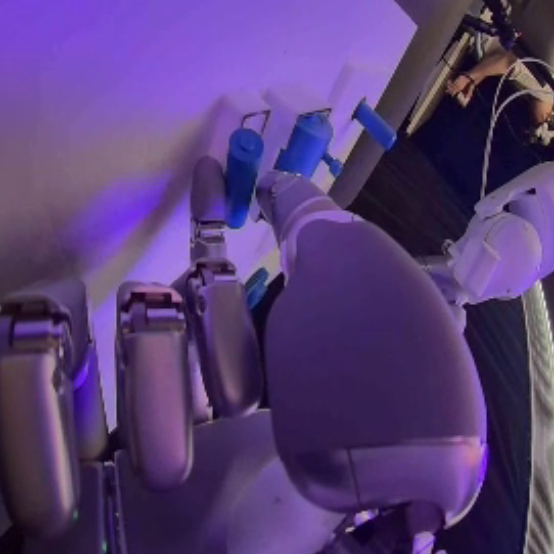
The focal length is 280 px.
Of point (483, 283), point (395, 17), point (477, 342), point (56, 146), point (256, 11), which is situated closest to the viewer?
point (56, 146)

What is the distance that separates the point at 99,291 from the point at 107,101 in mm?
79

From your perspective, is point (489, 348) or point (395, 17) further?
point (489, 348)

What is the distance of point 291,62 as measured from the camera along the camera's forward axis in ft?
0.403

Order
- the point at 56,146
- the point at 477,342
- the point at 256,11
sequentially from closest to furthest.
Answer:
the point at 56,146 → the point at 256,11 → the point at 477,342

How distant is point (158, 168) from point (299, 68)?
0.285 ft

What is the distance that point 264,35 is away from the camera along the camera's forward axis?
0.321 feet

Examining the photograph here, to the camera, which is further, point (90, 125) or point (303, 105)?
point (303, 105)

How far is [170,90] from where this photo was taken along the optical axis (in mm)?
82

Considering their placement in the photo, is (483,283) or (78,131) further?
(483,283)

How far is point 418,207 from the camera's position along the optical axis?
184.2 cm

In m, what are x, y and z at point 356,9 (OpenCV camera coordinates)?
(0.052, -0.129, 0.133)

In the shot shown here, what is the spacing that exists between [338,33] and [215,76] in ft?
0.300

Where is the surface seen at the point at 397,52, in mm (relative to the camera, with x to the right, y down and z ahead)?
(131, -186, 237)

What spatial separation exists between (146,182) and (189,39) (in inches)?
1.92

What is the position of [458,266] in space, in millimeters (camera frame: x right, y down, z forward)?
(219, -7, 293)

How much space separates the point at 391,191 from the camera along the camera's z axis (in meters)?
1.744

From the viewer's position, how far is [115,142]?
77 millimetres

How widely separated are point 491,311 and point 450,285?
2.163 metres

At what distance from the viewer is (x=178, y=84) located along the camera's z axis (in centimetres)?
8.3

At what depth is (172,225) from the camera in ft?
0.442

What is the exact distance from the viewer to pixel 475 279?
280 millimetres

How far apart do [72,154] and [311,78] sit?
135mm
